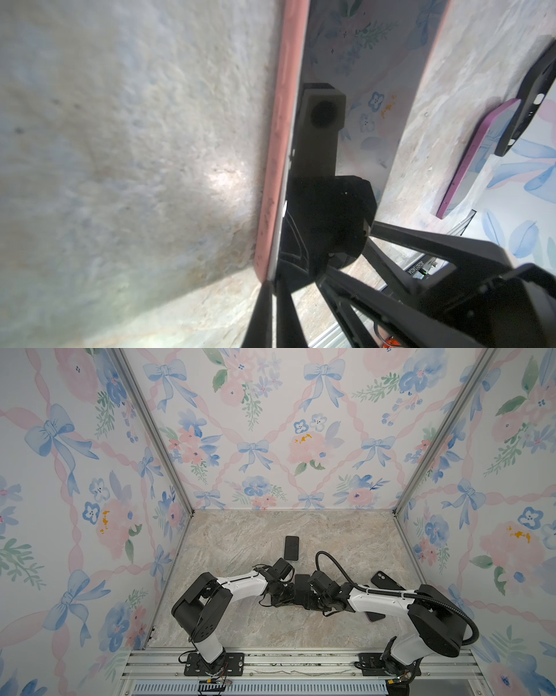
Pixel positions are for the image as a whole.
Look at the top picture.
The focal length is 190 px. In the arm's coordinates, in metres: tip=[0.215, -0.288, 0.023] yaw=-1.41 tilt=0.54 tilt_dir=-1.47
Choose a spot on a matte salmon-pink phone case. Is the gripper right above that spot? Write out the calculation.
Matte salmon-pink phone case: at (280, 150)
Where the gripper would land: (256, 265)
Gap right in the image ≈ 0.009 m
Gap up in the image ≈ 0.062 m
Image right, in the arm's axes = (cos(yaw), sin(yaw)) = (cos(-1.41), sin(-1.41)) = (0.160, -0.987)
Image up, in the arm's axes = (-sin(yaw), cos(yaw)) = (0.987, 0.160)
Move = gap right × image right + gap up × image up = 0.009 × (0.160, -0.987) + 0.062 × (0.987, 0.160) = (0.063, 0.001) m
Goal = tip + move = (0.215, -0.288) + (0.063, 0.001) = (0.278, -0.287) m
Distance to move = √(0.063² + 0.001²) = 0.063 m
Lined up (within 0.02 m)? 0.063 ≥ 0.02, so no
